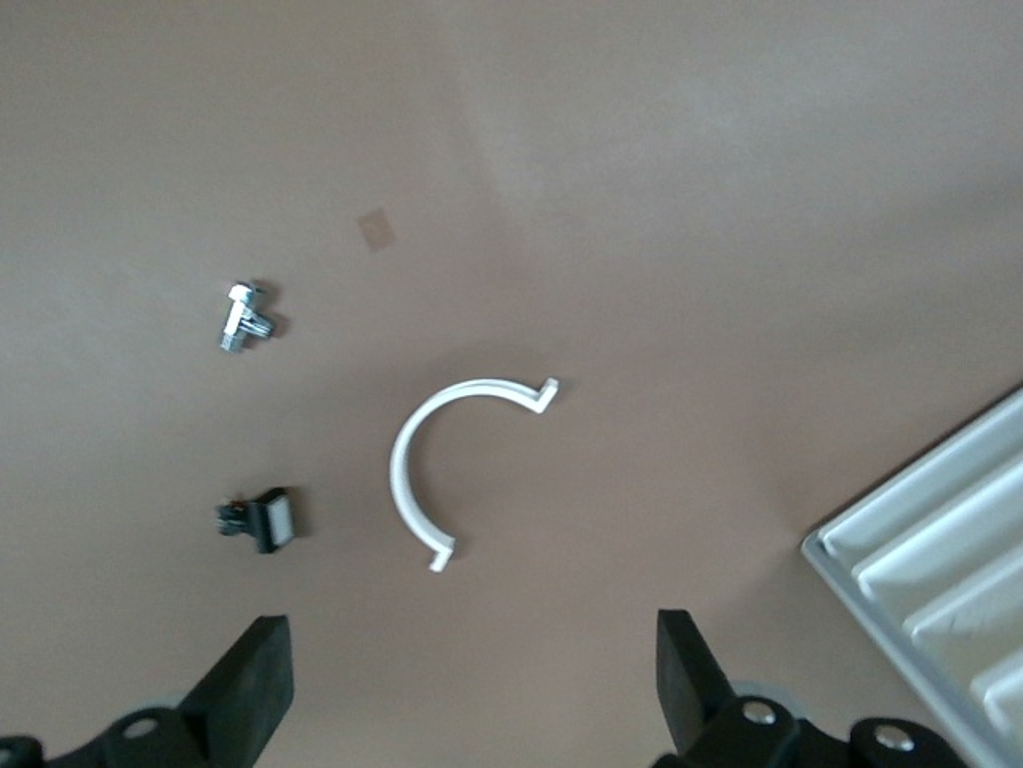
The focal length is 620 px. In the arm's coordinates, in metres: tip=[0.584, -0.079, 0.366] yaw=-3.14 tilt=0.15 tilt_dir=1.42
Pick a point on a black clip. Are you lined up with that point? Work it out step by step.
Black clip: at (259, 522)
Going straight down, the gripper lands at: (514, 360)
Gap right in the picture ≈ -0.219 m
Gap up in the picture ≈ -0.131 m
Picture right, in the arm's axes = (cos(yaw), sin(yaw)) = (cos(-3.14), sin(-3.14)) = (-1.000, -0.002)
Picture up, in the arm's axes = (-sin(yaw), cos(yaw)) = (0.002, -1.000)
Move = gap right * picture right + gap up * picture up = -0.219 * (-1.000, -0.002) + (-0.131) * (0.002, -1.000) = (0.219, 0.131) m
Target = tip + move = (0.584, -0.079) + (0.219, 0.131) = (0.803, 0.052) m
Distance to move = sqrt(0.219^2 + 0.131^2) = 0.255 m
Lined up (within 0.02 m)? 0.255 >= 0.02, so no
